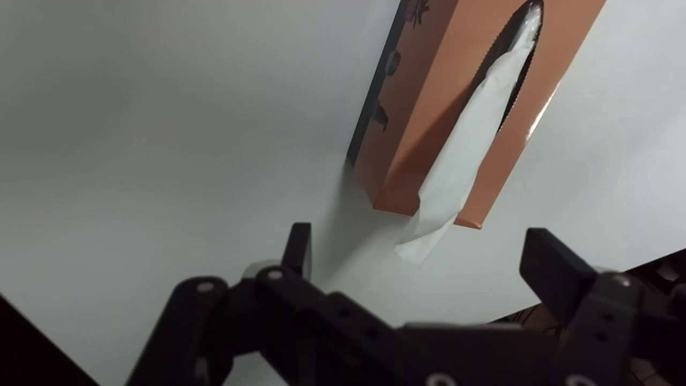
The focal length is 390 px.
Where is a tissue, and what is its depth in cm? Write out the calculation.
Position in the image: (467, 150)
Opposite edges: (455, 124), (491, 144)
Span in the image = sqrt((491 - 455)^2 + (144 - 124)^2) = 41 px
Actual span ≈ 2.9 cm
Distance from the camera = focal length * actual span / span in the image = 390 * 2.9 / 41 = 27.6 cm
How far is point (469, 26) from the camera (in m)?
0.287
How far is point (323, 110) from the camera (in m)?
0.421
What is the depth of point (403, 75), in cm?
33.9
